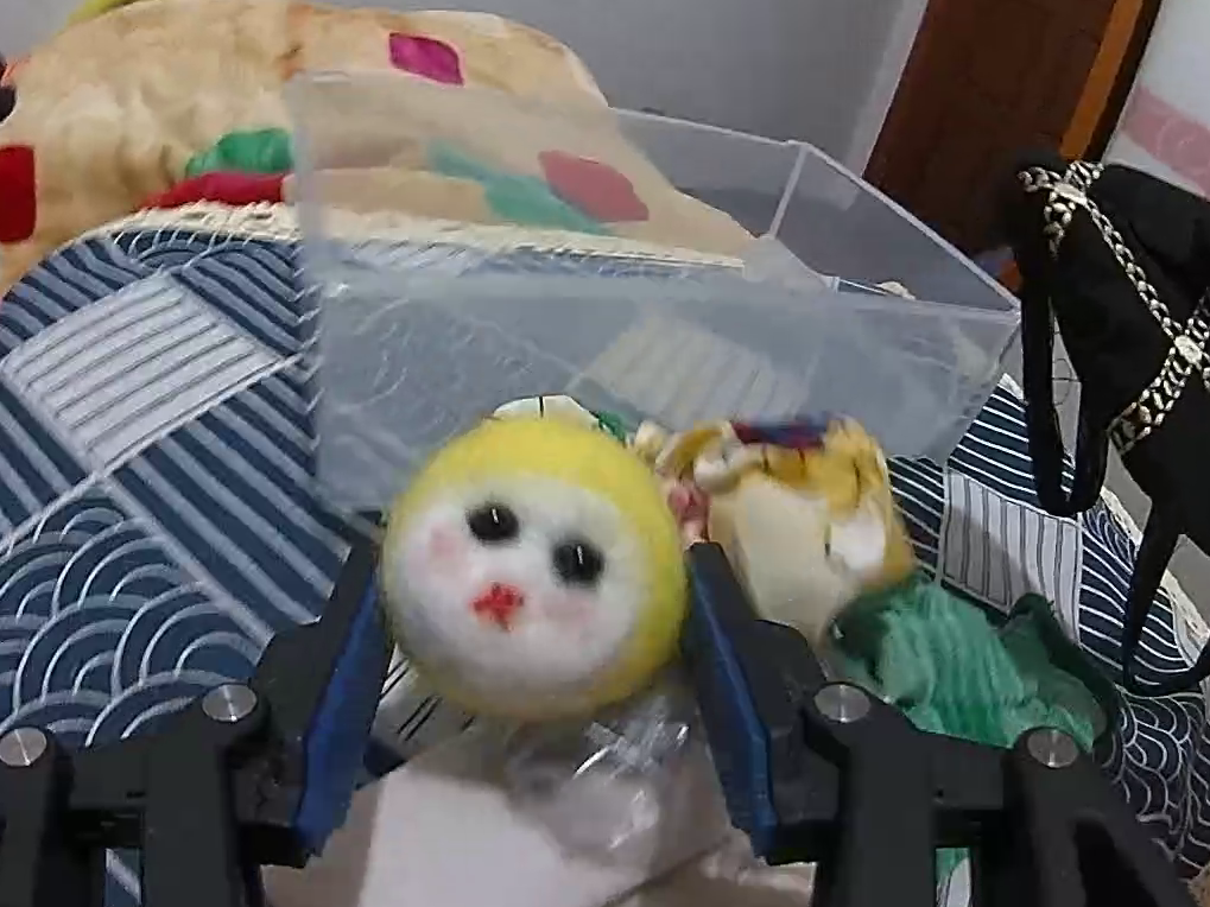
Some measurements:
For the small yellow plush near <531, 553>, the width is 5 cm.
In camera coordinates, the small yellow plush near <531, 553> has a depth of 10 cm.
